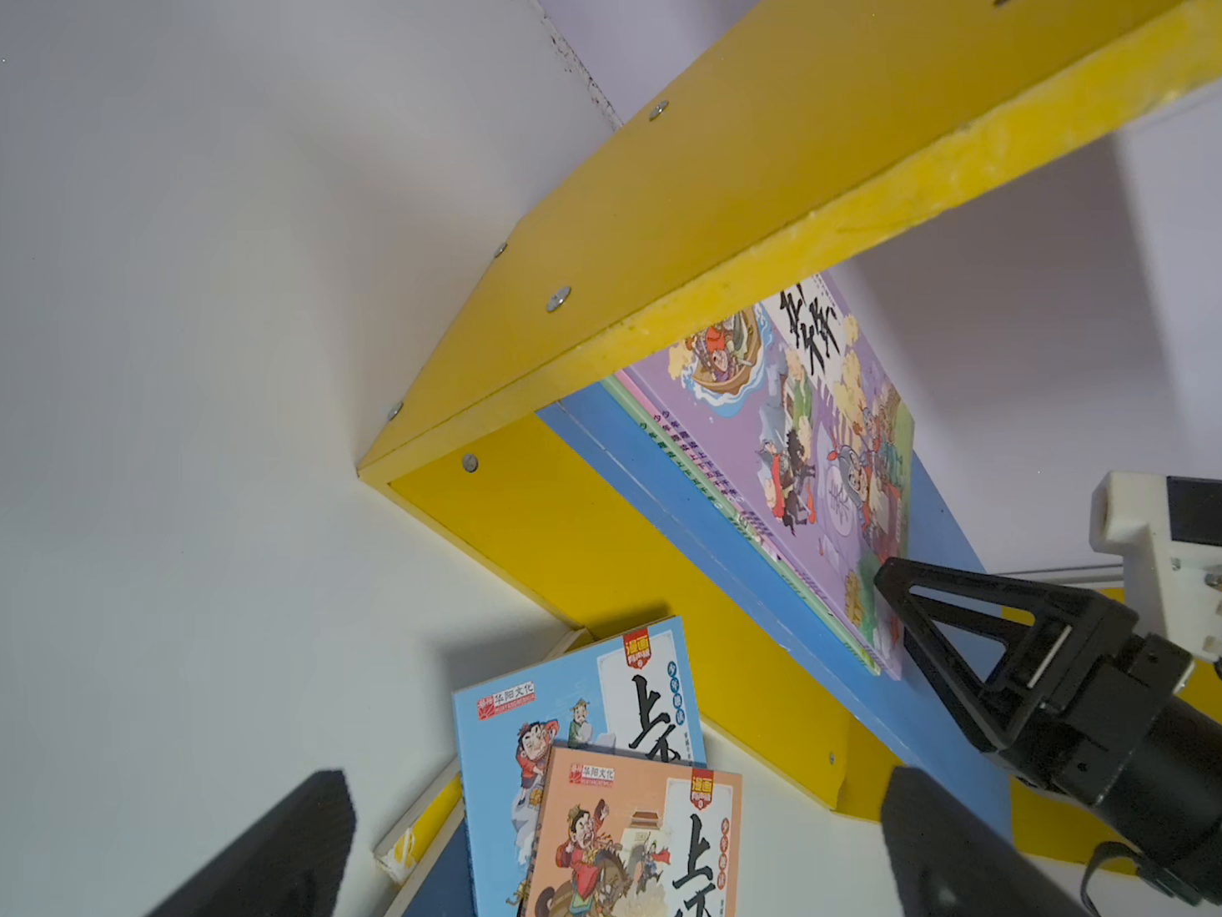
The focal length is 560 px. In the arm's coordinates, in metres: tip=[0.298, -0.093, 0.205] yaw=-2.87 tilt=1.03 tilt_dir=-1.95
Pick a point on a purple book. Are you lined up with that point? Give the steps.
Purple book: pixel (769, 401)
Where the gripper would land if lowered straight down: (275, 717)
Error right in the picture ~ 0.136 m
Error up in the picture ~ 0.123 m
Picture right, in the arm's axes = (cos(yaw), sin(yaw)) = (cos(-2.87), sin(-2.87)) = (-0.963, -0.268)
Picture up, in the arm's axes = (-sin(yaw), cos(yaw)) = (0.268, -0.963)
Move = error right * picture right + error up * picture up = 0.136 * (-0.963, -0.268) + 0.123 * (0.268, -0.963) = (-0.098, -0.155) m
Goal = tip + move = (0.298, -0.093) + (-0.098, -0.155) = (0.200, -0.248) m
Distance to move = sqrt((-0.098)**2 + (-0.155)**2) = 0.183 m
Lined up (within 0.02 m)? 0.183 >= 0.02, so no
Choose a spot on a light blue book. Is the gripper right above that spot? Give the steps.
Light blue book: pixel (607, 697)
Where the gripper would land if lowered straight down: (275, 717)
Error right in the picture ~ 0.169 m
Error up in the picture ~ 0.001 m
Picture right, in the arm's axes = (cos(yaw), sin(yaw)) = (cos(-2.87), sin(-2.87)) = (-0.963, -0.268)
Picture up, in the arm's axes = (-sin(yaw), cos(yaw)) = (0.268, -0.963)
Move = error right * picture right + error up * picture up = 0.169 * (-0.963, -0.268) + 0.001 * (0.268, -0.963) = (-0.162, -0.046) m
Goal = tip + move = (0.298, -0.093) + (-0.162, -0.046) = (0.136, -0.139) m
Distance to move = sqrt((-0.162)**2 + (-0.046)**2) = 0.168 m
Lined up (within 0.02 m)? 0.168 >= 0.02, so no
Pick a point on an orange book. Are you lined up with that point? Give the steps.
Orange book: pixel (636, 857)
Where the gripper would land if lowered straight down: (275, 717)
Error right in the picture ~ 0.190 m
Error up in the picture ~ -0.081 m
Picture right, in the arm's axes = (cos(yaw), sin(yaw)) = (cos(-2.87), sin(-2.87)) = (-0.963, -0.268)
Picture up, in the arm's axes = (-sin(yaw), cos(yaw)) = (0.268, -0.963)
Move = error right * picture right + error up * picture up = 0.190 * (-0.963, -0.268) + (-0.081) * (0.268, -0.963) = (-0.205, 0.027) m
Goal = tip + move = (0.298, -0.093) + (-0.205, 0.027) = (0.093, -0.066) m
Distance to move = sqrt((-0.205)**2 + 0.027**2) = 0.207 m
Lined up (within 0.02 m)? 0.207 >= 0.02, so no
